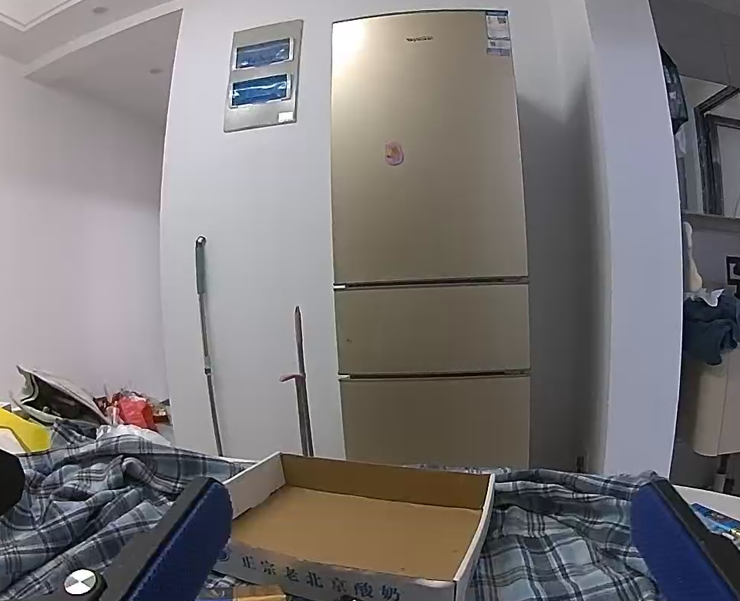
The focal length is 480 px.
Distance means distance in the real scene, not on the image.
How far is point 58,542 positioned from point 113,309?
3.24 meters

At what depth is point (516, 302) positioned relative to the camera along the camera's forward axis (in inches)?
47.15

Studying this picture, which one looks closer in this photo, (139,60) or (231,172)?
(231,172)

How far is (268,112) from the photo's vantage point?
72.24 inches

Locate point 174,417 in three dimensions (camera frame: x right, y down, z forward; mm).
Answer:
(-882, 497, 1943)

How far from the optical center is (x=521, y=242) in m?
1.19

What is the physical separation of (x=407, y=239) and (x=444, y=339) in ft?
0.92

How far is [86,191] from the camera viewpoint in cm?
287.3

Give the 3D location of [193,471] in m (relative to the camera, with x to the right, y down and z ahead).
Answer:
(-0.202, 0.185, 0.482)

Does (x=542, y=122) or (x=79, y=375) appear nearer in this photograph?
(x=542, y=122)

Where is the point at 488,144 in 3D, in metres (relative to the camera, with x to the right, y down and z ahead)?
(0.306, -0.424, 1.197)

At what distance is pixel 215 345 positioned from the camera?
1893 millimetres

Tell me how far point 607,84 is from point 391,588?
143.1 cm

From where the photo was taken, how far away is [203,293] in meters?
1.89

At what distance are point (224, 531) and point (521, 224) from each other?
1199 millimetres

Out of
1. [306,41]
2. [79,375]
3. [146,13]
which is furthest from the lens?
[79,375]

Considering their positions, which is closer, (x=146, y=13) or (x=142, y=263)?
(x=146, y=13)

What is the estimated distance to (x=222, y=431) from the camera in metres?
1.90

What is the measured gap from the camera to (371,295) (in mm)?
1265

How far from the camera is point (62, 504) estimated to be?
369 millimetres

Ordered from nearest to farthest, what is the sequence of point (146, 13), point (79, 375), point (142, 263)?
1. point (146, 13)
2. point (79, 375)
3. point (142, 263)

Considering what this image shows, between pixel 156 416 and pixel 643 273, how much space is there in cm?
310.6

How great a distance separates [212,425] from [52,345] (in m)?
1.58
